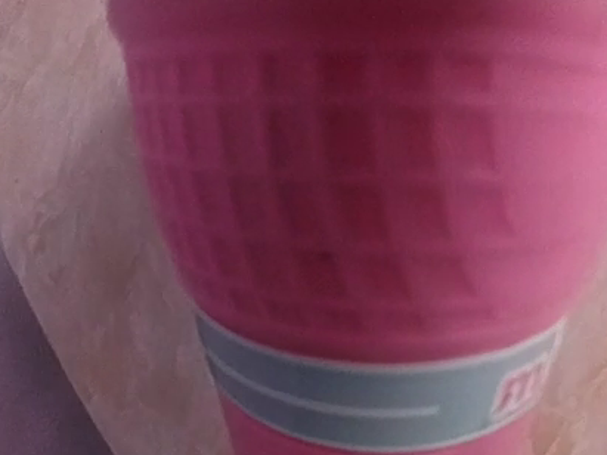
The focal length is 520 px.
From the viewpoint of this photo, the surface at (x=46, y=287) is 21.5 centimetres away.
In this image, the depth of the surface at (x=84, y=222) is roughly 20.8 centimetres.
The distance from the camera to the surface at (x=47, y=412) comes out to 20.9 centimetres.
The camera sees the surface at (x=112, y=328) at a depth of 19.7 centimetres.
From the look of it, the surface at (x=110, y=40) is 21.5 centimetres from the camera.
